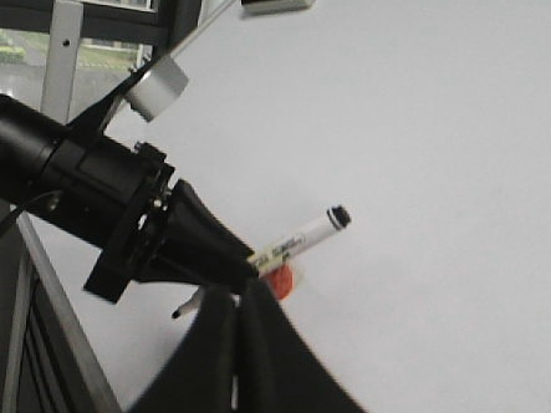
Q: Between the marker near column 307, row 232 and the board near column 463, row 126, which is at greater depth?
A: The board.
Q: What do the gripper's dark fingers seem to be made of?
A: Black plastic or rubber
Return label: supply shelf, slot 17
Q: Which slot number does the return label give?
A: The label gives slot 17.
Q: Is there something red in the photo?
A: Yes, there is something red in the photo.
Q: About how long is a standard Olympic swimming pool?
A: 50 metres
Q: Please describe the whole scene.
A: A black gripper holds a mostly white, pen-like object with a dark end in front of a large, plain white surface. A small red patch shows just behind the object. At the upper left, a frame and a bit of greenery can be seen.
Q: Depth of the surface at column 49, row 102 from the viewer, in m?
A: About 0.803 meters.
